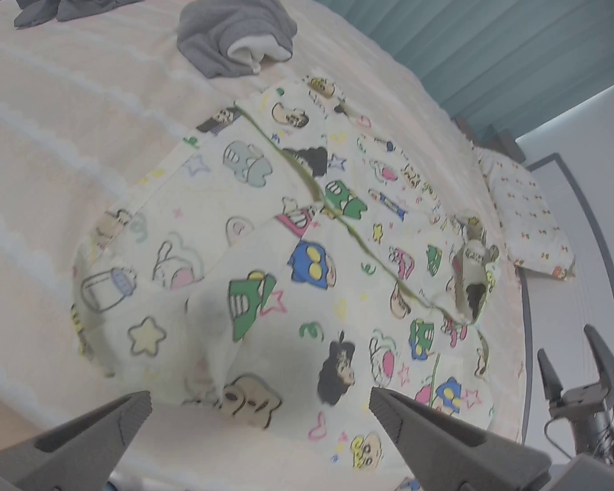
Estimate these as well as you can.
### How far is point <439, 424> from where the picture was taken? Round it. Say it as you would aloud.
Two inches.

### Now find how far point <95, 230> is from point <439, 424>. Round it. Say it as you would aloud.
Eight inches.

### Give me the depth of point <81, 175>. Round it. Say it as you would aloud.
Four inches.

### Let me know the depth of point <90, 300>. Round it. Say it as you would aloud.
Four inches.

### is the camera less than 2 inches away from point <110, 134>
No.

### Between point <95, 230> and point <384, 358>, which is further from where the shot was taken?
Point <384, 358>.

